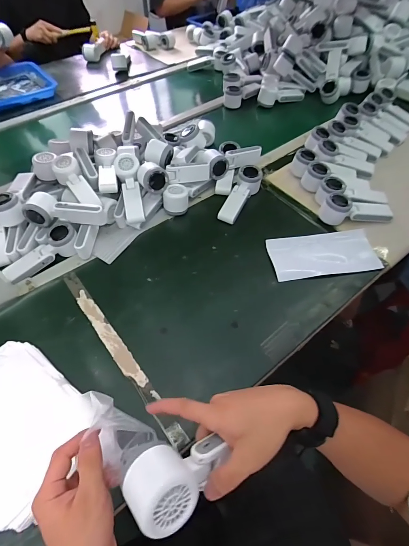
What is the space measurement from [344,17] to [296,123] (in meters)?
0.336

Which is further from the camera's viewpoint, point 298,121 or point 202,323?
point 298,121

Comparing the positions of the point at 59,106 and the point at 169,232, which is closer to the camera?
the point at 169,232

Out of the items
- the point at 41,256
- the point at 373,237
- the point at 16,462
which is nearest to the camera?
the point at 16,462

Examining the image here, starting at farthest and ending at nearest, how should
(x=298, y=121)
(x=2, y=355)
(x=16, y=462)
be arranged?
(x=298, y=121)
(x=2, y=355)
(x=16, y=462)

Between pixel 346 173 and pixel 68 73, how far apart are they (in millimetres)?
1239

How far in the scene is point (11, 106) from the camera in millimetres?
1033

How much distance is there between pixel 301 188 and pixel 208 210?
24.8 centimetres

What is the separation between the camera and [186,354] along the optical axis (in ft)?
1.736

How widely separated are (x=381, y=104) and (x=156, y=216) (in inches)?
30.82

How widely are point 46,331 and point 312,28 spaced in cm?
117.8

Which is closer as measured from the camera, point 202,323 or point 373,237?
point 202,323

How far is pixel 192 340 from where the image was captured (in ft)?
1.782

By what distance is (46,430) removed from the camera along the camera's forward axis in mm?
429

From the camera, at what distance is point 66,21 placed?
1.503 meters

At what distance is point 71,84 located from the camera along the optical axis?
1292 mm

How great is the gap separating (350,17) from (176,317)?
3.799 ft

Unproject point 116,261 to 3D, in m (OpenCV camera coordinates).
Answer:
(-0.187, -0.025, 0.643)

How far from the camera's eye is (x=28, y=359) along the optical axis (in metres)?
0.485

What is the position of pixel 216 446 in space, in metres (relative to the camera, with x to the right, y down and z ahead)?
(0.012, 0.177, 0.308)

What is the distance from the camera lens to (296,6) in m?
1.197

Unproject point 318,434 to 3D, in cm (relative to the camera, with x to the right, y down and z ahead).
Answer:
(12.5, 17.6, 33.1)

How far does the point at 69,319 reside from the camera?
562 millimetres
